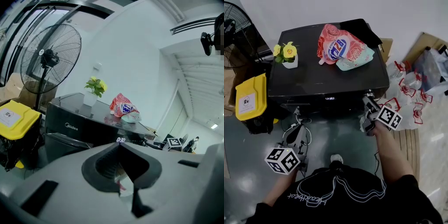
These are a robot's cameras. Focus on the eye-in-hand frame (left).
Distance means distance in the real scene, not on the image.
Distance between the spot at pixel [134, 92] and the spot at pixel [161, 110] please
Around 1061mm.

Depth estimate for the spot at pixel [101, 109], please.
Around 409mm.

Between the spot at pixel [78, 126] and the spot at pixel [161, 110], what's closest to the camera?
The spot at pixel [78, 126].

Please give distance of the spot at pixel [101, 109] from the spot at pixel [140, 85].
Around 970mm.

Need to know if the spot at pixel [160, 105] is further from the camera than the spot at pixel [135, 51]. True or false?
True.

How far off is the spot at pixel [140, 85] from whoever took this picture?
Around 1052mm.

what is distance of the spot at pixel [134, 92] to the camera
Around 1070mm.

